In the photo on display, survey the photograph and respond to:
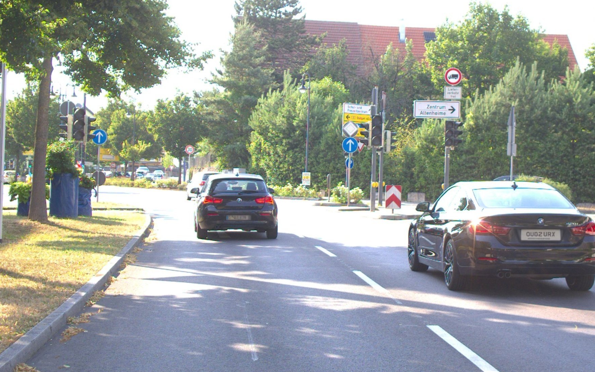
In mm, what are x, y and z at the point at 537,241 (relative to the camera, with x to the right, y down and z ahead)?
(2806, 643, 13545)

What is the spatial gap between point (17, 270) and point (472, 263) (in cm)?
618

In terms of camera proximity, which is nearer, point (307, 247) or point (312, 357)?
point (312, 357)

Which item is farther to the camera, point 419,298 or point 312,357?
point 419,298

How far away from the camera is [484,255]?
13.6 m

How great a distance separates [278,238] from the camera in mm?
25484

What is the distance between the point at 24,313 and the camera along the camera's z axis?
11425 millimetres

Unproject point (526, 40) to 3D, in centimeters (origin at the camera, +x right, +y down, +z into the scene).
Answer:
(1549, -979, 7842)

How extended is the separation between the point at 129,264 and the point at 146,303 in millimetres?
4577

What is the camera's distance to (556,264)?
13.5m

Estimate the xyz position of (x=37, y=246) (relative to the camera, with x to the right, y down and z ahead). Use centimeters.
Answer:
(-465, 107, 2071)

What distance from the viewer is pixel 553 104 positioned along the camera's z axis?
57087 millimetres

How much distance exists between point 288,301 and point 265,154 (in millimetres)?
60648

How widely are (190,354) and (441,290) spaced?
19.1 ft

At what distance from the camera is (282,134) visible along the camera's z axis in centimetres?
7126

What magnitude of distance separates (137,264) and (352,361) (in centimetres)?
938

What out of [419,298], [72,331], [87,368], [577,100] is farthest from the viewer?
[577,100]

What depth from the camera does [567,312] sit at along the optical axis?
503 inches

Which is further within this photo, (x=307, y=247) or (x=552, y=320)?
(x=307, y=247)

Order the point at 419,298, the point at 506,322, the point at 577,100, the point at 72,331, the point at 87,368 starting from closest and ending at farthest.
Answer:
the point at 87,368, the point at 72,331, the point at 506,322, the point at 419,298, the point at 577,100

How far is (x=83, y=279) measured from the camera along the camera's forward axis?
1479 centimetres

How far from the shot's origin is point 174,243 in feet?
78.6

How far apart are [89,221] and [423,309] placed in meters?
17.7
